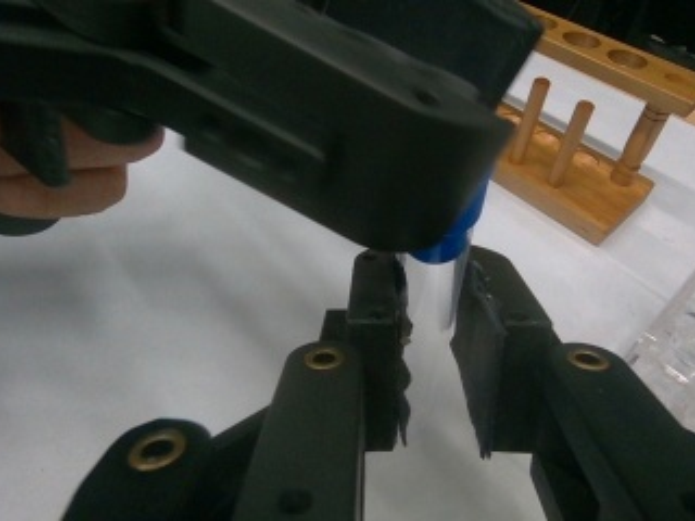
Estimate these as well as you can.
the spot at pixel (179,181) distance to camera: 12.2 inches
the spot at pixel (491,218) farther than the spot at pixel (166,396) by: 3.1 inches
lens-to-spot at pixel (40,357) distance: 8.9 inches
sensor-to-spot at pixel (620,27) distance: 55.5 inches
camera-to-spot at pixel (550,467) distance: 3.2 inches
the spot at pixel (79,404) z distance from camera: 8.3 inches
